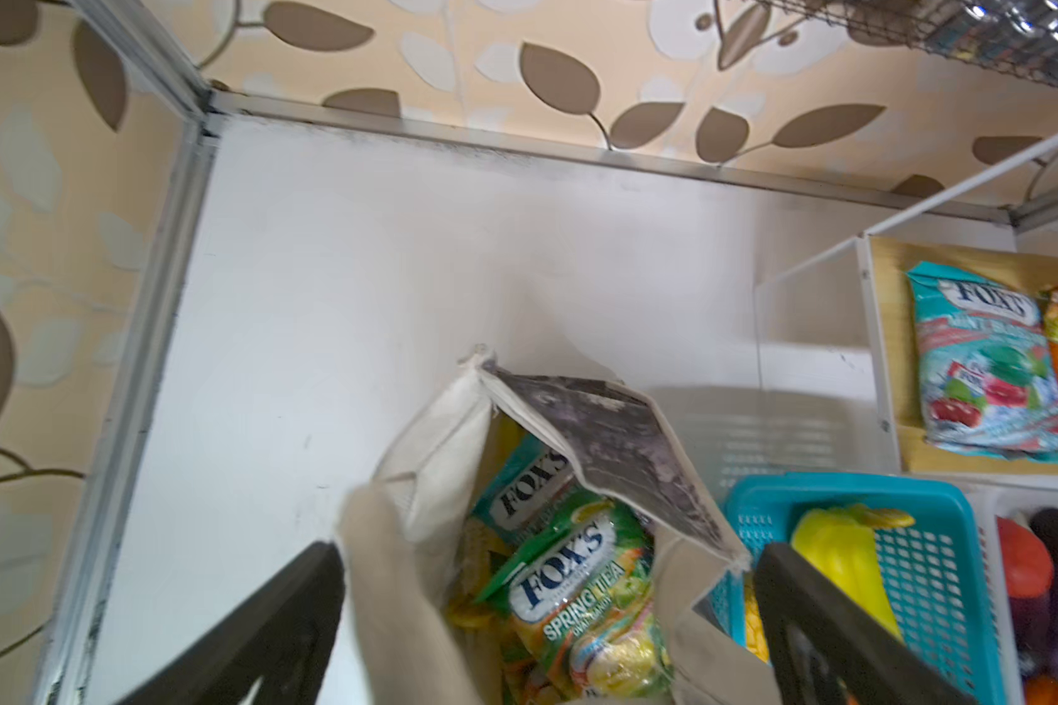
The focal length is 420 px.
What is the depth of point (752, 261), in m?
0.56
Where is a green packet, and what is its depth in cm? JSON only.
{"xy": [569, 590], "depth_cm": 30.8}
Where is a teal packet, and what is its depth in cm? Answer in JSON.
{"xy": [988, 381], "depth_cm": 33.9}
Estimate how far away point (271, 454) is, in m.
0.42
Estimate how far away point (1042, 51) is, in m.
0.23
